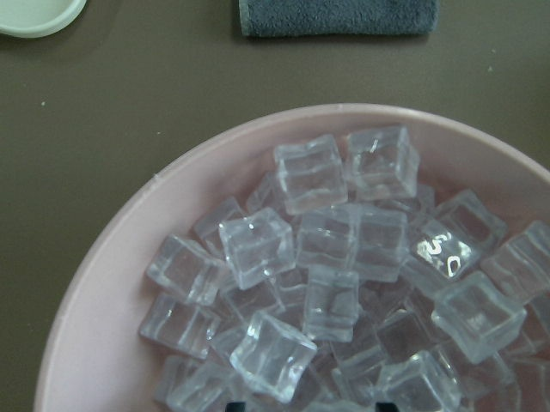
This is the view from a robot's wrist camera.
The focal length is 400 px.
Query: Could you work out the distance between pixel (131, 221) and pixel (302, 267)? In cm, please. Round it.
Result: 7 centimeters or so.
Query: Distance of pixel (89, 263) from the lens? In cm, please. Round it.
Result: 13 centimeters, roughly.
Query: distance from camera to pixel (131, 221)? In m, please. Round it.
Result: That's 0.13 meters.
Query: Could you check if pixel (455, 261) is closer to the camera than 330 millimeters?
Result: yes
